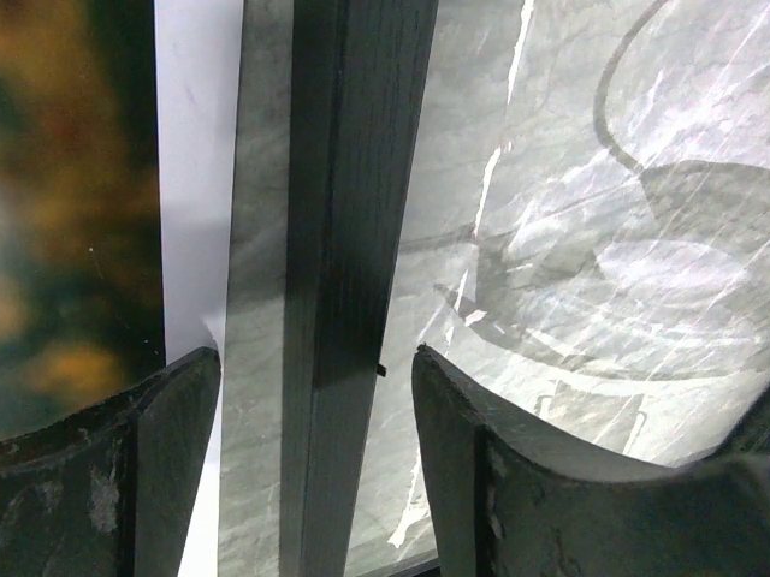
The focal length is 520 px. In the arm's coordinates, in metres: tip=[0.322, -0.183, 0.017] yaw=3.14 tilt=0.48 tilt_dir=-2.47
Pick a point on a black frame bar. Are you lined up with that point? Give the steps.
Black frame bar: at (363, 41)
Going straight down, the gripper lands at: (310, 352)
Gap right in the image ≈ 0.006 m
Gap up in the image ≈ 0.084 m
Image right, in the arm's axes = (cos(yaw), sin(yaw)) = (cos(3.14), sin(3.14)) = (-1.000, 0.002)
Image up, in the arm's axes = (-sin(yaw), cos(yaw)) = (-0.002, -1.000)
Move = gap right × image right + gap up × image up = 0.006 × (-1.000, 0.002) + 0.084 × (-0.002, -1.000) = (-0.006, -0.084) m
Goal = tip + move = (0.322, -0.183) + (-0.006, -0.084) = (0.316, -0.267) m
Distance to move = √((-0.006)² + (-0.084)²) = 0.084 m
Lined up (within 0.02 m)? 0.084 ≥ 0.02, so no
